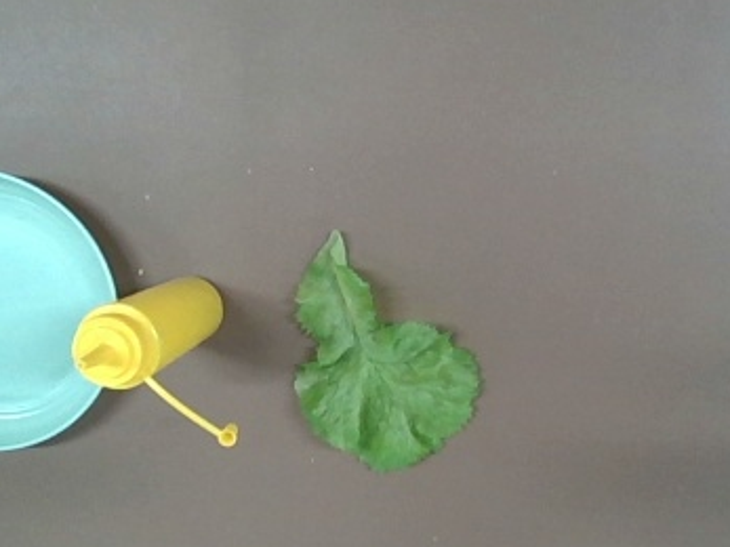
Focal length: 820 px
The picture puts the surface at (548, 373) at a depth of 568 mm.
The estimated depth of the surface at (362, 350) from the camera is 568 mm.
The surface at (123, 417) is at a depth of 600 mm.
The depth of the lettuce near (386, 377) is 571 mm.
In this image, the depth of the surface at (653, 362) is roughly 560 mm.
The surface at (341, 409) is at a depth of 573 mm.
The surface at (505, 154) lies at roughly 552 mm from the camera.
